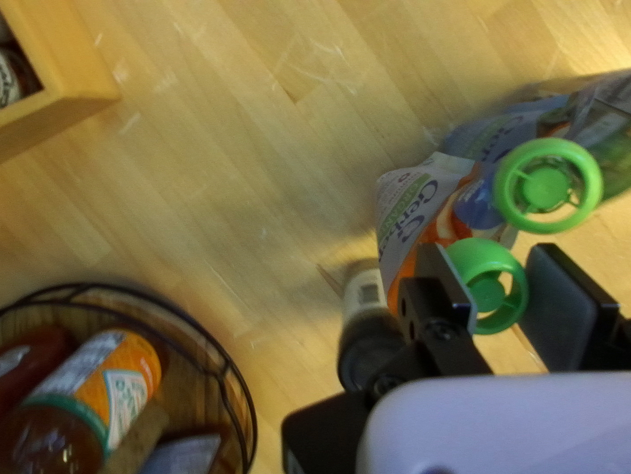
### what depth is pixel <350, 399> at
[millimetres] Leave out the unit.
106

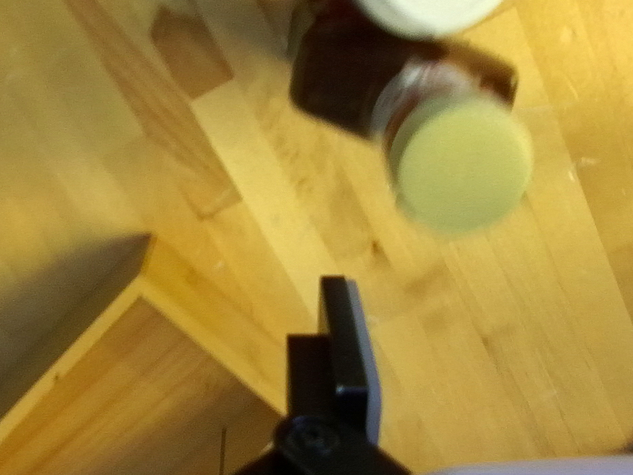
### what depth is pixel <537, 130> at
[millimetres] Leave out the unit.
399

